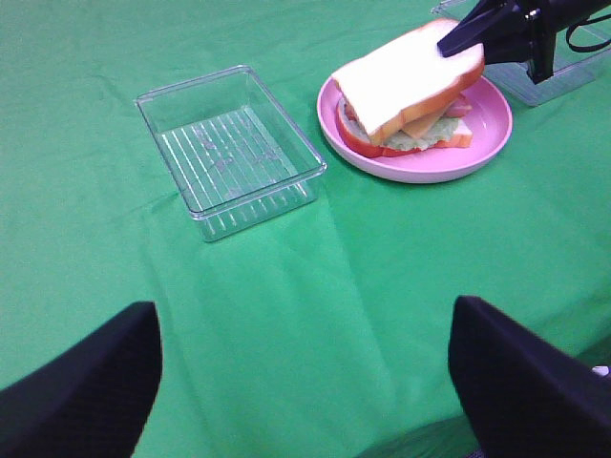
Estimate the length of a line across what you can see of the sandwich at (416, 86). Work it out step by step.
Physical size ≈ 13.2 cm
Opposite edges: (341, 97), (476, 79)
Size in the image = √((476 − 341)² + (97 − 79)²) = 136 px
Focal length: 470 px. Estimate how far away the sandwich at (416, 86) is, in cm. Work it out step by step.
Depth = focal length × physical size / size in the image = 470 × 13.2 / 136 = 45.6 cm
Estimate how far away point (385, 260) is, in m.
0.425
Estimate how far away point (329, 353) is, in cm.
36.9
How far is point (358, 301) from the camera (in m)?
0.398
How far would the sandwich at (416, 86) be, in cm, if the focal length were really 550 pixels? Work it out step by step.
Depth = focal length × physical size / size in the image = 550 × 13.2 / 136 = 53.4 cm
